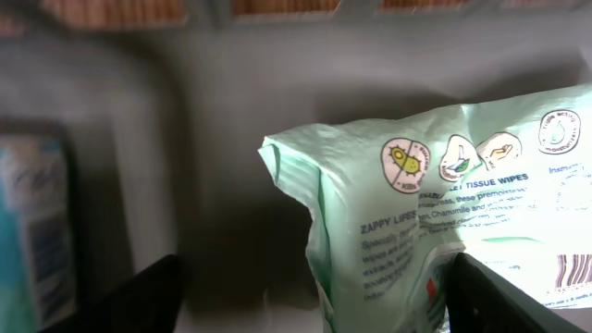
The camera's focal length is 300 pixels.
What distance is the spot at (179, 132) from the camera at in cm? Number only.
9.2
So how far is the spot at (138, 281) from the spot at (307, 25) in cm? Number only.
8.5
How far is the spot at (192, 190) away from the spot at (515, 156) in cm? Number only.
9.6
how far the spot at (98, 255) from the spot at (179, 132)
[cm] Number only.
4.6
